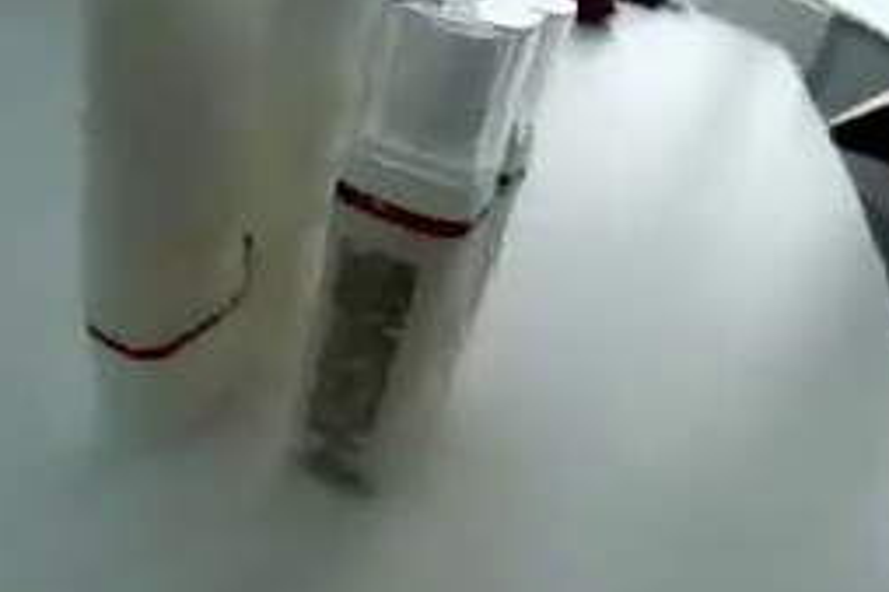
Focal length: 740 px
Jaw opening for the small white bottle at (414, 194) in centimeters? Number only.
2.9
